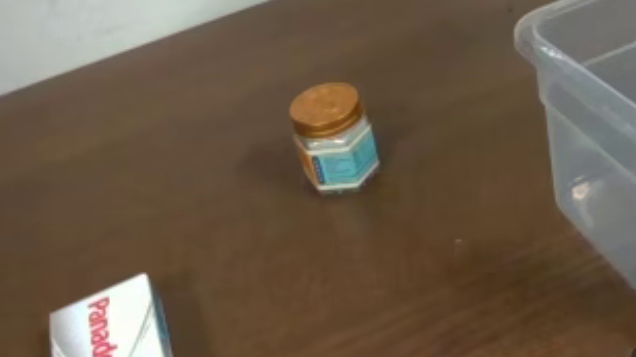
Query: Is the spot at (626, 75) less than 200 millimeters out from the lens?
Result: No
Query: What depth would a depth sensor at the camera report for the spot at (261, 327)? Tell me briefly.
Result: Close to 321 millimeters.
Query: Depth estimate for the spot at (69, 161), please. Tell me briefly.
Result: Maybe 482 millimeters.
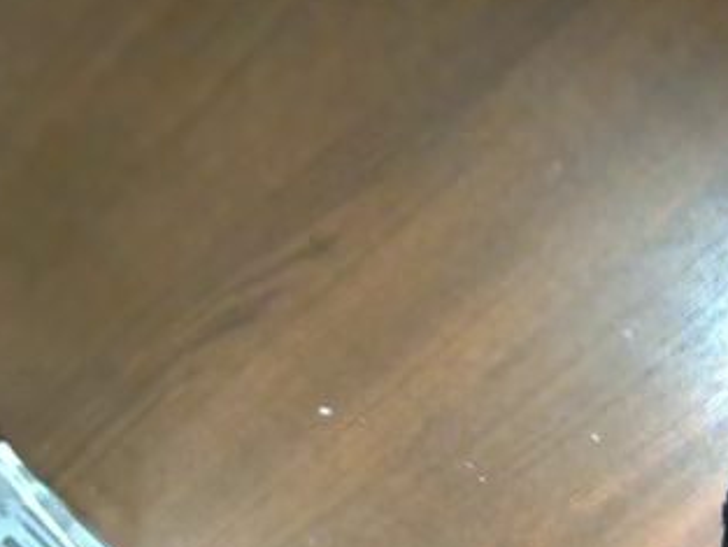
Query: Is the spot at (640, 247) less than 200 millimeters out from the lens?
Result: No
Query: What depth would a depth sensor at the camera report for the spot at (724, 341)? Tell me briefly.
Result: Close to 373 millimeters.
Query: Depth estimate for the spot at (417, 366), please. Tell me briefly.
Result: Maybe 375 millimeters.
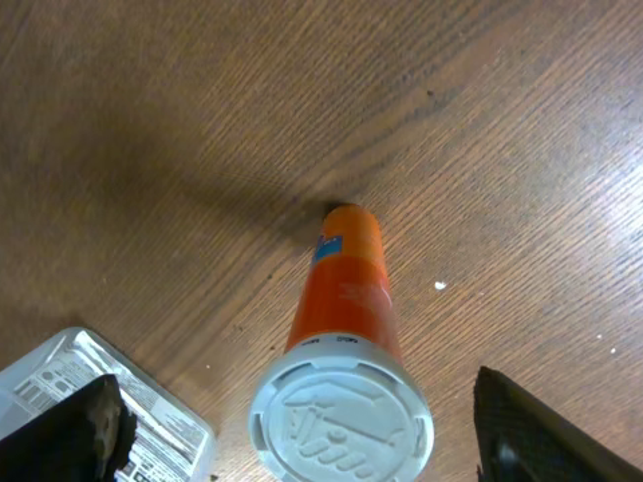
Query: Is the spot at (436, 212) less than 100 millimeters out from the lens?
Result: No
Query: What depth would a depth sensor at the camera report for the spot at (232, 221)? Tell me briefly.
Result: Close to 211 millimeters.
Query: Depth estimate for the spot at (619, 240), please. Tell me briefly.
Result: Maybe 201 millimeters.
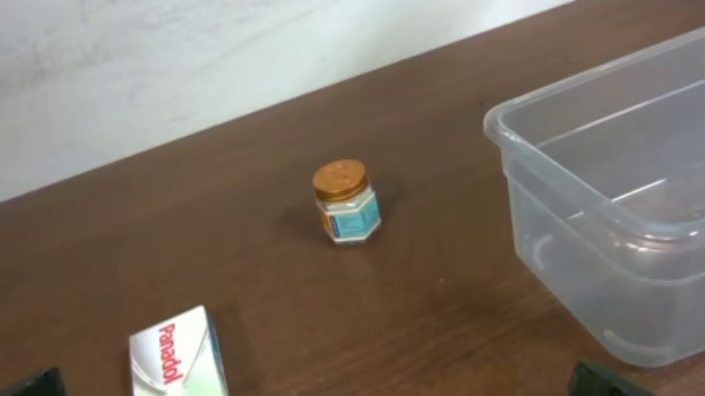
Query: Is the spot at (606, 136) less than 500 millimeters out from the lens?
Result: Yes
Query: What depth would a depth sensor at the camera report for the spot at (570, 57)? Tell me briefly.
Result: Close to 544 millimeters.
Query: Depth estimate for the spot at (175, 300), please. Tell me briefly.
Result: Maybe 373 millimeters.
